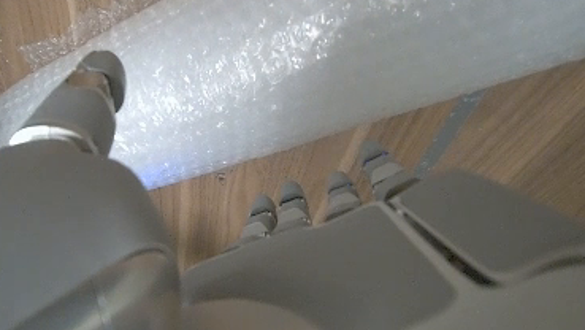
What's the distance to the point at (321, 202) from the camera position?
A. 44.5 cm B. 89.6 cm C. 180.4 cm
A.
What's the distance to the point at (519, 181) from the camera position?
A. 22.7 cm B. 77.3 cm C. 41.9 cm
C.
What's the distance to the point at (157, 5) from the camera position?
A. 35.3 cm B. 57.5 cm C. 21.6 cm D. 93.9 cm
C.
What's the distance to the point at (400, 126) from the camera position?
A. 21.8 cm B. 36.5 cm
B.
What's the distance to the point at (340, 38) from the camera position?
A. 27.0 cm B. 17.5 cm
B.
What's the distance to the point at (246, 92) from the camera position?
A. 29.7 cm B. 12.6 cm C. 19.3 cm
C.
